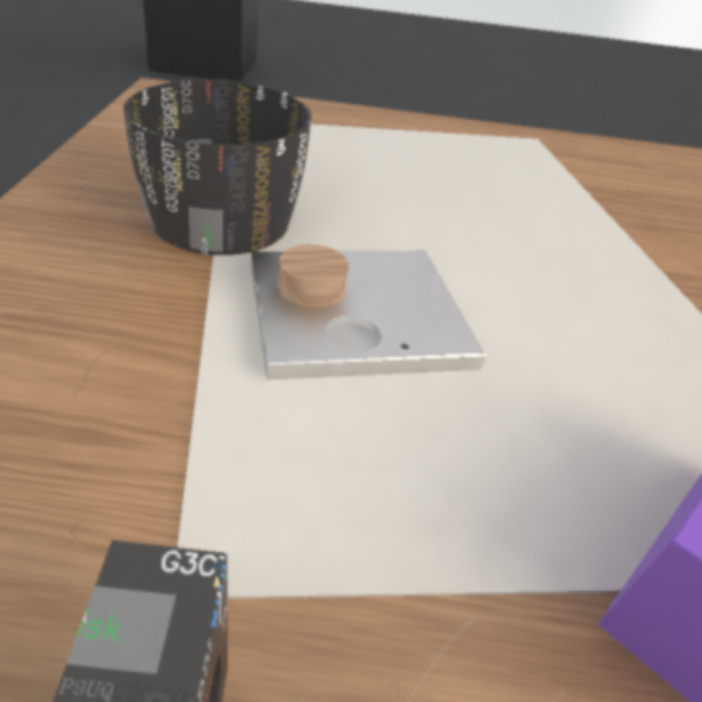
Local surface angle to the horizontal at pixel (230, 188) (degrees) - 85 degrees
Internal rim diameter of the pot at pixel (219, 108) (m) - 0.11 m
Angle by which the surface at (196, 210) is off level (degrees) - 82 degrees
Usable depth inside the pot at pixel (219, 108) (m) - 0.07 m
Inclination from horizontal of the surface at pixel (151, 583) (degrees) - 0 degrees
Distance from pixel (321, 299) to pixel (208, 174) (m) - 0.09 m
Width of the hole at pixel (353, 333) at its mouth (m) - 0.03 m
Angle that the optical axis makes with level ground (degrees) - 41 degrees
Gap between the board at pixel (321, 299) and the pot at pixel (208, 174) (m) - 0.01 m
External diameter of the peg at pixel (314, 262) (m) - 0.04 m
